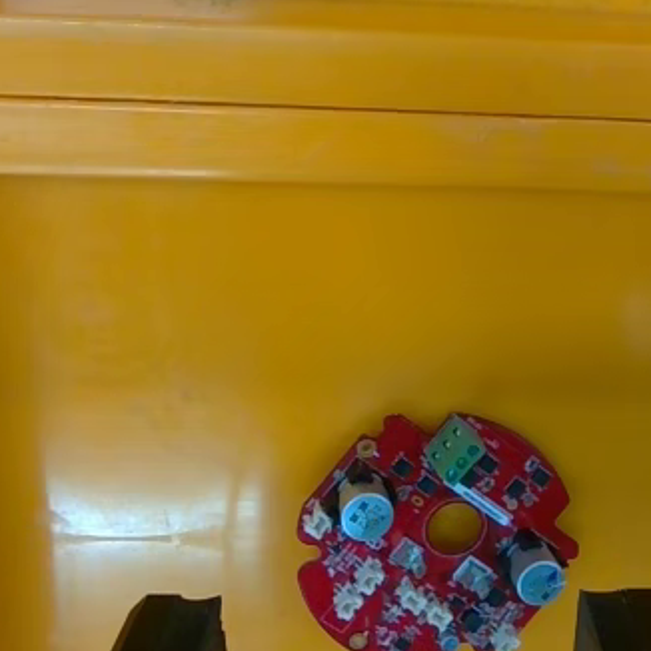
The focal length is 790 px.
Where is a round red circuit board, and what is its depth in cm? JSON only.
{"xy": [434, 542], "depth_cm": 25.9}
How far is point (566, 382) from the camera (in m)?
0.252
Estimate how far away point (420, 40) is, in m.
0.152
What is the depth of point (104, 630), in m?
0.271
